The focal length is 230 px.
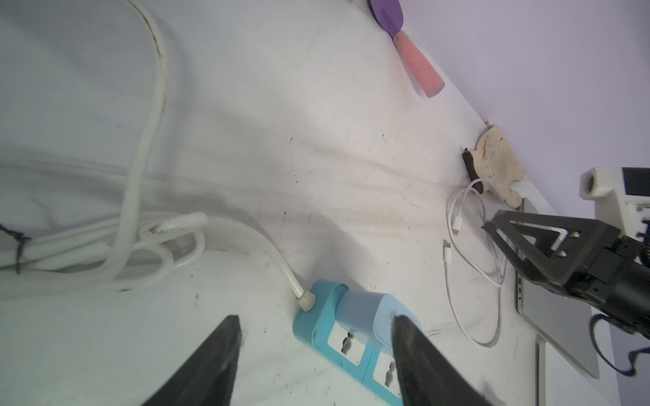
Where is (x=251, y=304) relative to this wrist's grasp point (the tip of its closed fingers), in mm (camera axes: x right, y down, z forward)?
(-53, 24, 77)

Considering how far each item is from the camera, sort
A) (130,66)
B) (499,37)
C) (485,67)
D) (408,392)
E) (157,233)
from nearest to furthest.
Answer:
(408,392) → (157,233) → (130,66) → (499,37) → (485,67)

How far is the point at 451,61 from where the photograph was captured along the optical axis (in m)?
0.409

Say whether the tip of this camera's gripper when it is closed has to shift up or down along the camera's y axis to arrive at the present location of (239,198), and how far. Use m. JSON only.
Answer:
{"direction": "up", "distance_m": 0.052}

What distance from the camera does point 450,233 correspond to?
0.318 meters

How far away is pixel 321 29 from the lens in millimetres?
274

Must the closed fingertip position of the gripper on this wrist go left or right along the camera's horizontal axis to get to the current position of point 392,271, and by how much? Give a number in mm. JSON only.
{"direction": "right", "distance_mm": 79}

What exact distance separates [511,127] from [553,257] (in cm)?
31.6

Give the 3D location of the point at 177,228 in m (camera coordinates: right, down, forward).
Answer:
(-0.087, 0.016, 0.138)

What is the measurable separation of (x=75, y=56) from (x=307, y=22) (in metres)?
0.215

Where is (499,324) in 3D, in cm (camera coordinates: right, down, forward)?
(26.2, 17.0, 33.3)

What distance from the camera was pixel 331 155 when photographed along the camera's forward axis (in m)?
0.242

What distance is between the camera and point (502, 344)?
32.8cm

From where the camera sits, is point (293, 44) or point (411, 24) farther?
point (411, 24)

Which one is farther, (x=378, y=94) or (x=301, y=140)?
(x=378, y=94)

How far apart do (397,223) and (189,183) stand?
0.711 feet

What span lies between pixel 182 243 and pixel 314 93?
186 millimetres

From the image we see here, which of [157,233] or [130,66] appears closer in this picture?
[157,233]

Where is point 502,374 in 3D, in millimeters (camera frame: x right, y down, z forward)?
(249, 224, 311)

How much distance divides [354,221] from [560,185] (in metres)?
0.577

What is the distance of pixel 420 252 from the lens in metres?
0.280

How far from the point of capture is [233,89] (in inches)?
7.96

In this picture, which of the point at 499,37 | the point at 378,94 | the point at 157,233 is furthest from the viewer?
the point at 499,37

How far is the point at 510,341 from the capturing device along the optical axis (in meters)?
0.338

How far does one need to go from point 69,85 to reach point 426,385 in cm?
24.2

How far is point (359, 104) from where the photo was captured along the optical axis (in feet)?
0.918

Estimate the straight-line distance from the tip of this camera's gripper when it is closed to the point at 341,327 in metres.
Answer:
0.091
